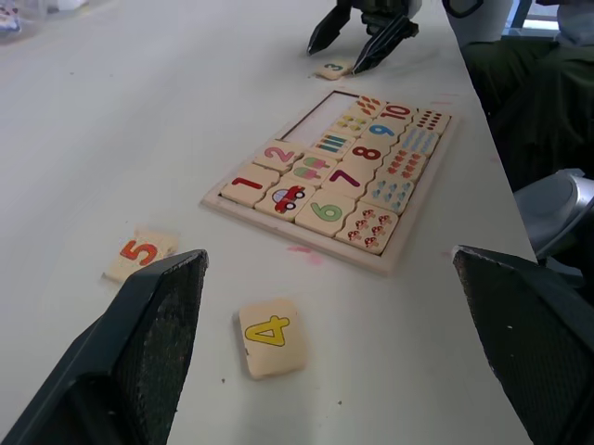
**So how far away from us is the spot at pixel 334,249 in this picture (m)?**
About 0.220 m.

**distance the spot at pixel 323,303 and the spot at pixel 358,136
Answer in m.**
About 0.170 m.

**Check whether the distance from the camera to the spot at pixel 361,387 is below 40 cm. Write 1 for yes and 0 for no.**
1

